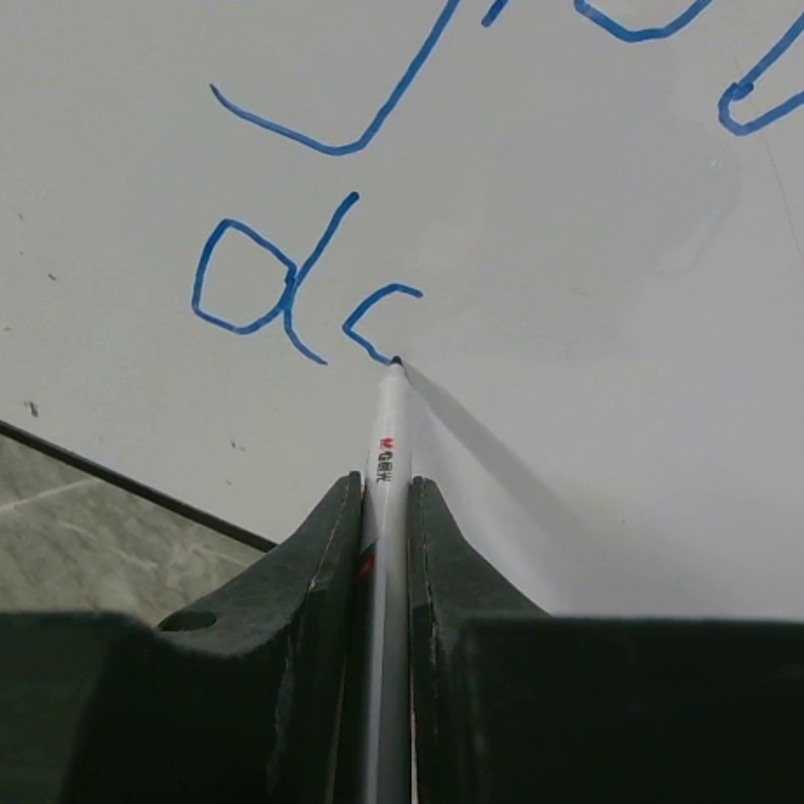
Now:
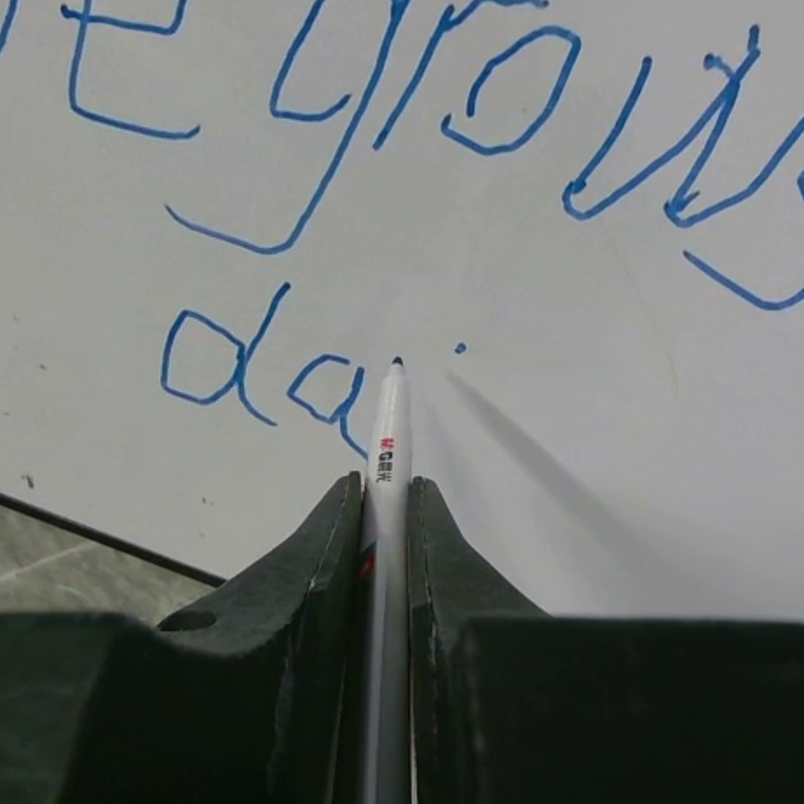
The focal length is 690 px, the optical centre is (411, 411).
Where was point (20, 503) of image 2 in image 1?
[20, 432]
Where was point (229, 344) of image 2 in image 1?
[277, 263]
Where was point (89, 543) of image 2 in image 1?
[97, 480]
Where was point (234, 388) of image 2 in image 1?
[279, 316]
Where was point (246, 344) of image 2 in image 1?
[298, 265]
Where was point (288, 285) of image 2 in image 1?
[356, 195]
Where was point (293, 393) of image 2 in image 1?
[350, 327]
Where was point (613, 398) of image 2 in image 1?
[741, 361]
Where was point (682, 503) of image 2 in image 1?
[803, 489]
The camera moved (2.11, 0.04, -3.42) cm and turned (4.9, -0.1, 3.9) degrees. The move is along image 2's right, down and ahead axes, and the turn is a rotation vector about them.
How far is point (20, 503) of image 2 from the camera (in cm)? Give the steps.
Match in image 1: (20, 432)
Lens distortion: small
With the camera's turn undone = (20, 432) rotated by (-4.9, 0.1, -3.9) degrees = (23, 518)
Disparity in y = 518 - 503 = 15 px
Pixels from centre = 518 - 411 = 107 px
Depth = (focal length * move down - pixels from centre * move ahead) / disparity = (690 * 0.04 - 107 * (-3.42)) / 15 = (27.6 - (-365.94)) / 15 = 393.54 / 15 = 26.2 cm
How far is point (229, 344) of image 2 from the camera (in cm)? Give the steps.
Match in image 1: (277, 263)
Lens distortion: small
With the camera's turn undone = (277, 263) rotated by (-4.9, 0.1, -3.9) degrees = (272, 333)
Disparity in x = 272 - 229 = 43 px
Pixels from centre = 272 - 411 = -139 px
Depth = (focal length * move right - pixels from centre * move ahead) / disparity = (690 * 2.11 - (-139) * (-3.42)) / 43 = (1455.9 - 475.38) / 43 = 980.52 / 43 = 22.8 cm
